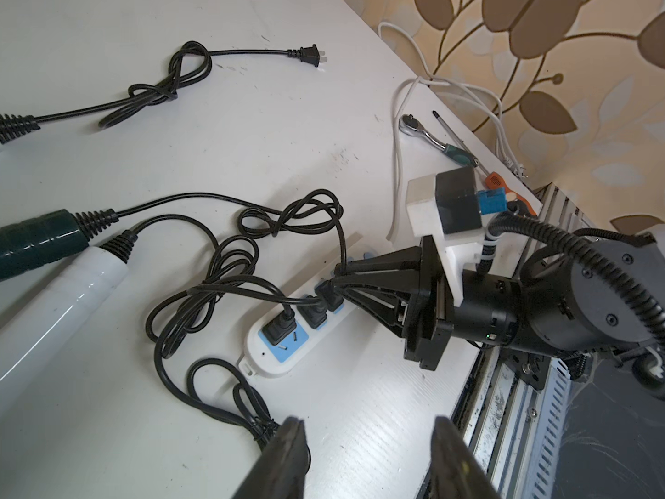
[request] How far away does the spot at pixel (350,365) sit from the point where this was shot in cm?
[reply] 31.7 centimetres
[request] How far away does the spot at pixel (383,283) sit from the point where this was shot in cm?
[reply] 24.3 centimetres
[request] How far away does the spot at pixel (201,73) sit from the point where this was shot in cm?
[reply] 40.6 centimetres
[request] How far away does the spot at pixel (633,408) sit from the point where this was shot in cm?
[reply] 40.6 centimetres
